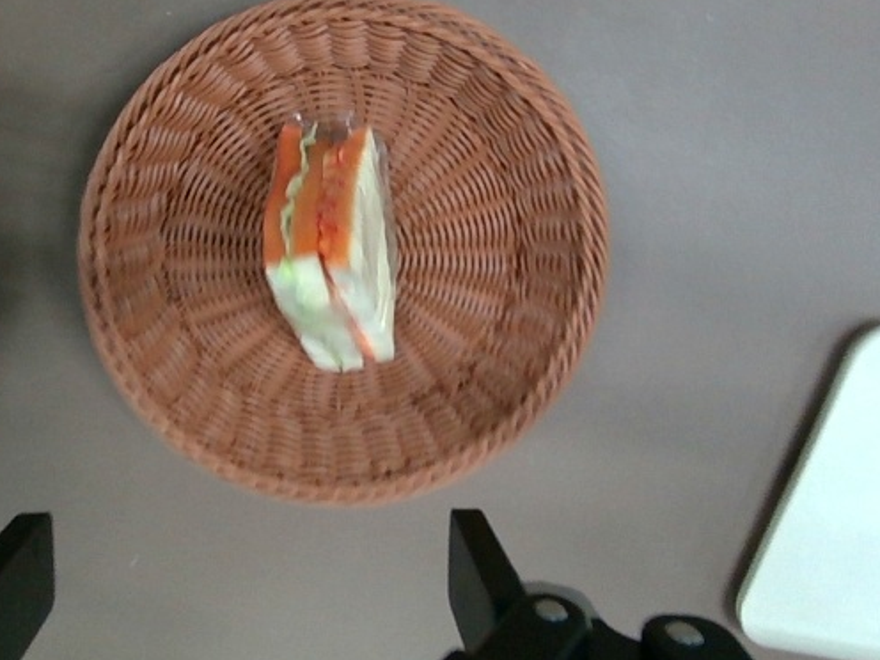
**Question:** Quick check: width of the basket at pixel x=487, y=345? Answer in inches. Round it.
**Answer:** 11 inches

